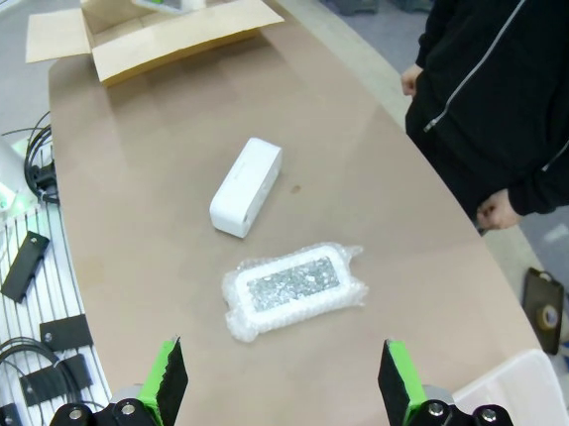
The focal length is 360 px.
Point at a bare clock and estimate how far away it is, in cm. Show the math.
Pixel: (246, 185)
Endpoints: (222, 231), (268, 143)
Span in the image = √((268 - 222)² + (231 - 143)²) = 99 px
Real span ≈ 13.9 cm
Distance = focal length × real span / span in the image = 360 × 13.9 / 99 = 50.5 cm
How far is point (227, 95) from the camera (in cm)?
62.3
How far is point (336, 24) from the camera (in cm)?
208.4
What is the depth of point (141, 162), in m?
0.563
